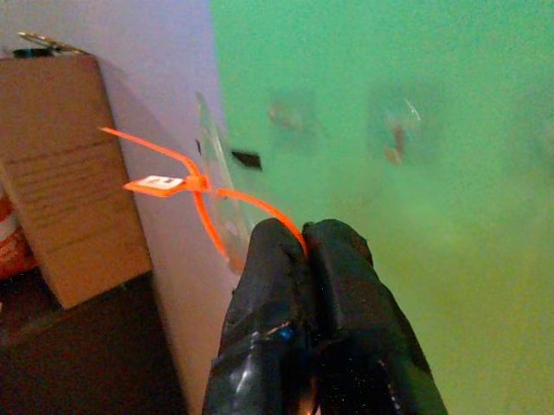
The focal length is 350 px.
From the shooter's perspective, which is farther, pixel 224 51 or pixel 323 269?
pixel 224 51

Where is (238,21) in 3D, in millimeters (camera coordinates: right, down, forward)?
(-25, -117, 225)

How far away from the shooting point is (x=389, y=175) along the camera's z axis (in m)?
0.179

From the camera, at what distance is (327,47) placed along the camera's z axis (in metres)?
0.182

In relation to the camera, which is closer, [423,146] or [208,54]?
[423,146]

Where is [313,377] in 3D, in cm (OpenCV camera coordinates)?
(0.6, 3.0, 6.0)

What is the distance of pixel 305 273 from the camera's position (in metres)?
0.072

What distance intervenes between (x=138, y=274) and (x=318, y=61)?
1.707 ft

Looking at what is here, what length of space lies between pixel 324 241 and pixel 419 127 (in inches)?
4.10

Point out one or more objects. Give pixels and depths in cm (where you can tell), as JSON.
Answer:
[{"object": "small orange tag", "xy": [160, 181]}, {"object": "green wall panel", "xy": [415, 113], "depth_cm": 15.8}, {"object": "cardboard box", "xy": [65, 173], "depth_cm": 47.4}]

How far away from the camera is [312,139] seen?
21.1 centimetres

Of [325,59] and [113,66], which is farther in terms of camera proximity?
[113,66]

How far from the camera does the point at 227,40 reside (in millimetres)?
240

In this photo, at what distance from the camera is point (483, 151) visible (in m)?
0.144

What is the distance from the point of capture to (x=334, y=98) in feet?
0.621

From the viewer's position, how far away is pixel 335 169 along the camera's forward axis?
205 millimetres

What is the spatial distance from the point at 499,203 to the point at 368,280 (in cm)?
10.8
